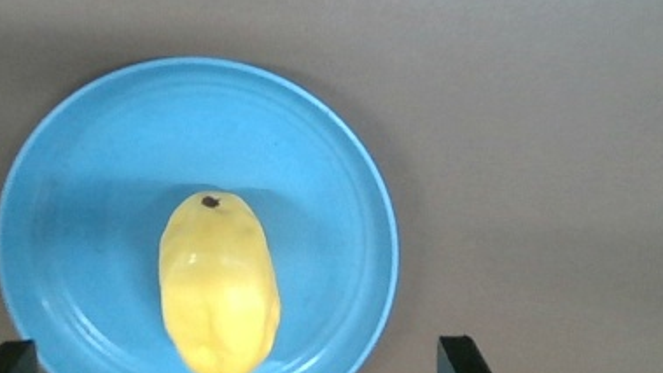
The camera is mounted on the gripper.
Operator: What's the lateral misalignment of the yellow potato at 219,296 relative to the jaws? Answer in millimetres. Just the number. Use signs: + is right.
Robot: -15
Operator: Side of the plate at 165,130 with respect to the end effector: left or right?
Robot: left
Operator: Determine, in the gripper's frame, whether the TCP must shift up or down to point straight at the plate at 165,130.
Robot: up
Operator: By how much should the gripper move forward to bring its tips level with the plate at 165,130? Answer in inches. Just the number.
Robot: 6.9
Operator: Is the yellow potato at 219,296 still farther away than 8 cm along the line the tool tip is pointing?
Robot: Yes
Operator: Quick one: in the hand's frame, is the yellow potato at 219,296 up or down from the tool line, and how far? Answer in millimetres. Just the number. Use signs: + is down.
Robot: 34
